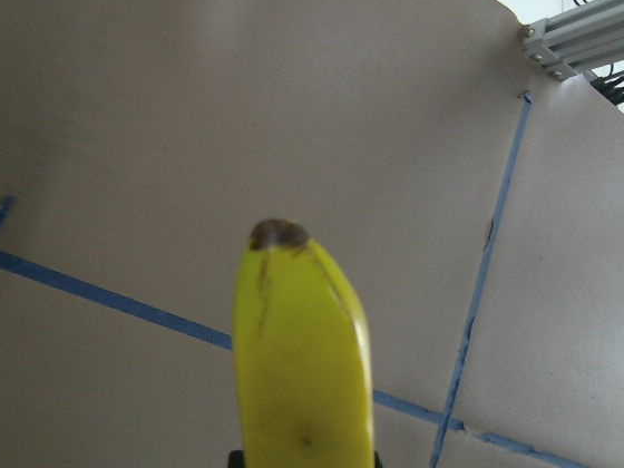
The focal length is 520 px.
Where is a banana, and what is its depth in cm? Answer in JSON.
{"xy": [301, 334], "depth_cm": 13.2}
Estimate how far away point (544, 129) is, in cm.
54.3
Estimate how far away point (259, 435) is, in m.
0.14
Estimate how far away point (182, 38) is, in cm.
37.7
